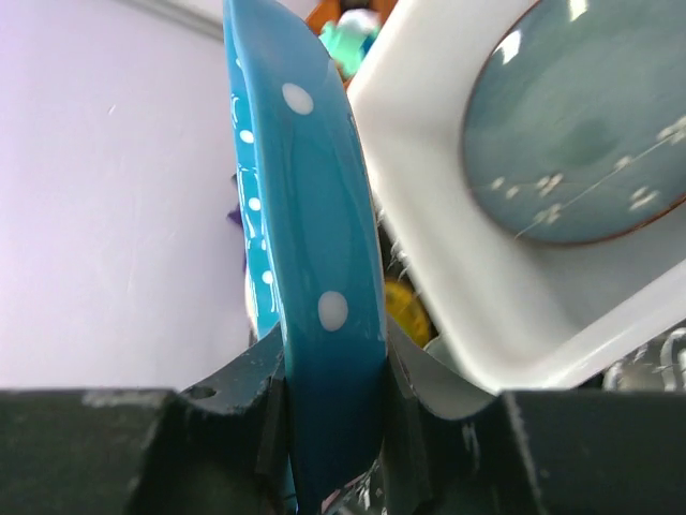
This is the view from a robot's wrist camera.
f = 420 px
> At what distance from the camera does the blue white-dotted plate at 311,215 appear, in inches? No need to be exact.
4 inches
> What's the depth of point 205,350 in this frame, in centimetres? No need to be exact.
83 centimetres
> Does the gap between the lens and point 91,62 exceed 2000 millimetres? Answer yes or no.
no
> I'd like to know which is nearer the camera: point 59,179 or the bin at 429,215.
the bin at 429,215
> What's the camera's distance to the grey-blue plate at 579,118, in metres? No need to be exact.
0.32 metres
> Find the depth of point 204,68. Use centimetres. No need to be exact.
77 centimetres
